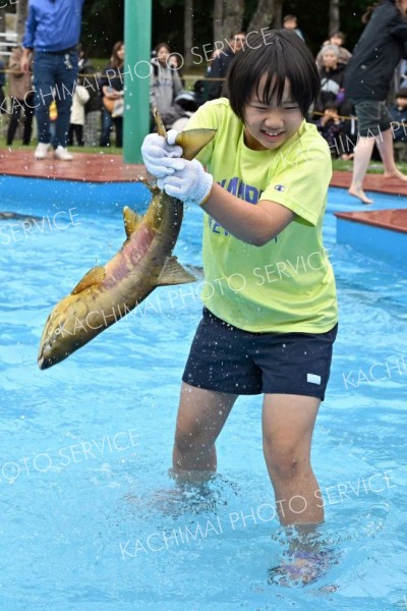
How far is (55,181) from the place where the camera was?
1024cm

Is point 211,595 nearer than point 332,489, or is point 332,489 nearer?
point 211,595

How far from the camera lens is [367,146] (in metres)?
9.62

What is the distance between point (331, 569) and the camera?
11.1 feet

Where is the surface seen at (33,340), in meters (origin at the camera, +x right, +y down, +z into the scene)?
(-1.04, 0.21, 6.22)

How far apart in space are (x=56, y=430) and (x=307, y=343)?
1.98 meters

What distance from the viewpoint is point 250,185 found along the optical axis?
3.11 m

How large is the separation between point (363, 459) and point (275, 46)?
2216mm

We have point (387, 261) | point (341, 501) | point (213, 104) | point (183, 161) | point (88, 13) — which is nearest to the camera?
point (183, 161)

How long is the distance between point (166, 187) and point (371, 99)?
7759 mm

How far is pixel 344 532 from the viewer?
12.3 feet

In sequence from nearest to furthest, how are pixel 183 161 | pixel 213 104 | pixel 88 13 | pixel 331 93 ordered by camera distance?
1. pixel 183 161
2. pixel 213 104
3. pixel 331 93
4. pixel 88 13

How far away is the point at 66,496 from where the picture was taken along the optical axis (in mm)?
4023

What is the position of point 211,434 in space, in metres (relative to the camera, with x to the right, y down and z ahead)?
(0.03, 0.44, 3.50)

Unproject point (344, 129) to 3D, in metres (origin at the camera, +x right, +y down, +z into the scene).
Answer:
(2.06, -2.56, 14.89)

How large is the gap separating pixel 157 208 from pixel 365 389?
2883 millimetres

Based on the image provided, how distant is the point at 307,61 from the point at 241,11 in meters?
22.3

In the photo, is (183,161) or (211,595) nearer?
(183,161)

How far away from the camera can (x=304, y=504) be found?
10.4ft

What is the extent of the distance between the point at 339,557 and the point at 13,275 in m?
4.76

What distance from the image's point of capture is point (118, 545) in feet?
11.8

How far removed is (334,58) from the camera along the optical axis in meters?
15.6

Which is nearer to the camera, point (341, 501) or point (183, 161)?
point (183, 161)
